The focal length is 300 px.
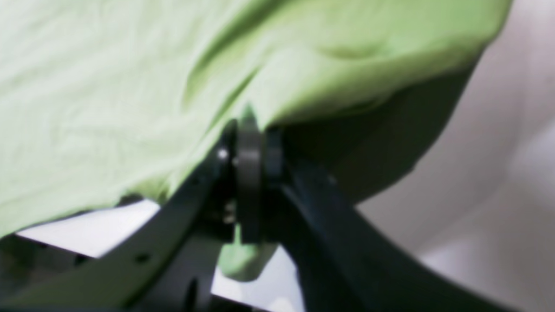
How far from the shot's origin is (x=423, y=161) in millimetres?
145

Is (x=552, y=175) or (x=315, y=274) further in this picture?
(x=552, y=175)

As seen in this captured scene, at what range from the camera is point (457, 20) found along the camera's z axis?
0.420 ft

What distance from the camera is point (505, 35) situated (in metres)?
0.134

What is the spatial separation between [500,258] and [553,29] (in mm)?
97

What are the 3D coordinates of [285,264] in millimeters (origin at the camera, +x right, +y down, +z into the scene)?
(4, 62, 170)

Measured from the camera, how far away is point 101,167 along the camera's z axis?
0.239 metres

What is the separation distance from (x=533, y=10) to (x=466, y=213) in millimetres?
90

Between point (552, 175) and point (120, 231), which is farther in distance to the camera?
point (120, 231)

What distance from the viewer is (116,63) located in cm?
23.6

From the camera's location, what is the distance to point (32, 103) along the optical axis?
0.943 ft

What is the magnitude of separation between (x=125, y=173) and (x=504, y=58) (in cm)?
24.2

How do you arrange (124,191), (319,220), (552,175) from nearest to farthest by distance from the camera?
(319,220)
(552,175)
(124,191)

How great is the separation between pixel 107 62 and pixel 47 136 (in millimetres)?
104

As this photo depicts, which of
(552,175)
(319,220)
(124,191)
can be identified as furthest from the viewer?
(124,191)

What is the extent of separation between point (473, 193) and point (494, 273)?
35 mm

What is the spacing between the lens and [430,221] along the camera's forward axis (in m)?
0.143

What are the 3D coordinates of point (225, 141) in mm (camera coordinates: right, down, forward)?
(-18, -5, 99)

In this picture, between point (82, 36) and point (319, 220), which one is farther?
point (82, 36)

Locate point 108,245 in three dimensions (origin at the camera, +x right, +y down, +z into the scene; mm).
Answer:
(-139, 73, 233)

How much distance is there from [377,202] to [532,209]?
60mm

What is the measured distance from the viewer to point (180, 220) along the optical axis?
6.9 centimetres

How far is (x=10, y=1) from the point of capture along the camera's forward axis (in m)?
0.318
